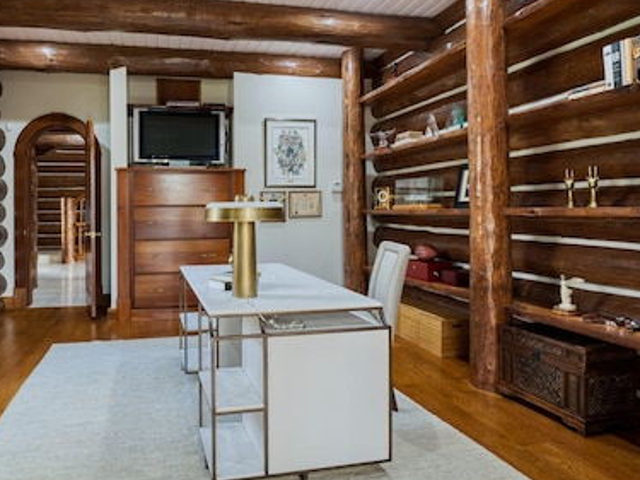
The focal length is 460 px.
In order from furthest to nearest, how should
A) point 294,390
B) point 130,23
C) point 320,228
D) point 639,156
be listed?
point 320,228 > point 130,23 > point 639,156 > point 294,390

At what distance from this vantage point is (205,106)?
510 centimetres

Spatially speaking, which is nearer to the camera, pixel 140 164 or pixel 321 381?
pixel 321 381

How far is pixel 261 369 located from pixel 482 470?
1.11 meters

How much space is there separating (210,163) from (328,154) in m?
1.43

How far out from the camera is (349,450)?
2134 mm

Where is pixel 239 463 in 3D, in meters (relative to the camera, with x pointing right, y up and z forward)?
(-0.37, -0.98, 2.06)

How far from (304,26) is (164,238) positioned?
8.57 feet

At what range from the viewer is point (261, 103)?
5.28 metres

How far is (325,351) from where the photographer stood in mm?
2038

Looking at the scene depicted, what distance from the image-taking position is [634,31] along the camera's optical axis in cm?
281

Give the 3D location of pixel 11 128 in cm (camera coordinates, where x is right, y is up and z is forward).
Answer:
(-370, 132, 483)

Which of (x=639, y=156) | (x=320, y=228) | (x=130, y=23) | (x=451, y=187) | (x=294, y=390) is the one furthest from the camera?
(x=320, y=228)

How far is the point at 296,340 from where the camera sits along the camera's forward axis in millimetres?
1981

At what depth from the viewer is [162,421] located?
2555mm

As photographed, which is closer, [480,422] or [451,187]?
[480,422]

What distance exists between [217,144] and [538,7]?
343cm

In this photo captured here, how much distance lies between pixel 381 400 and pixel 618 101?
2024 mm

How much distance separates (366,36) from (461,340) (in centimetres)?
282

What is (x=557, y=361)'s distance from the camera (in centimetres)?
289

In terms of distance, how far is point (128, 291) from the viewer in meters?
4.76

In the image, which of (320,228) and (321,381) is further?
(320,228)

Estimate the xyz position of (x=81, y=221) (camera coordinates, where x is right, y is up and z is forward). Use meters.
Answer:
(-5.58, 0.43, 9.82)
